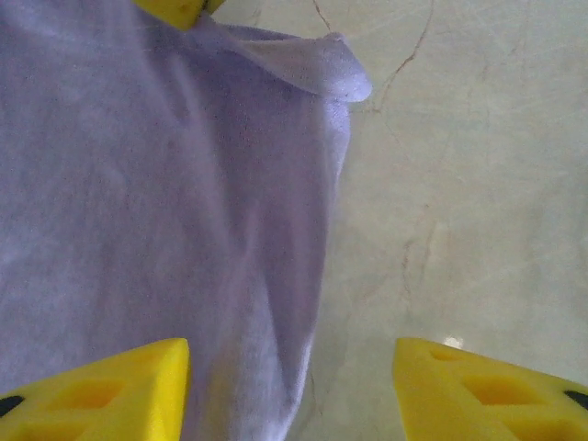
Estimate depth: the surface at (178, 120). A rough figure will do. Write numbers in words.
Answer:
One hundred twenty-four millimetres.
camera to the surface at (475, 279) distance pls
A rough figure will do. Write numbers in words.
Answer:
One hundred nine millimetres.
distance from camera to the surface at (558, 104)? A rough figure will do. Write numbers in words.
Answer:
One hundred twenty-eight millimetres.
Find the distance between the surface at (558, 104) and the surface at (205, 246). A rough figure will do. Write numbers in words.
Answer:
One hundred thirty-three millimetres.
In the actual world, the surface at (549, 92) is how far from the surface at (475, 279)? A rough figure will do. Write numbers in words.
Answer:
Seventy-eight millimetres.
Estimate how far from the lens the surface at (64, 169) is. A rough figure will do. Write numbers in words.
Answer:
One hundred nineteen millimetres.
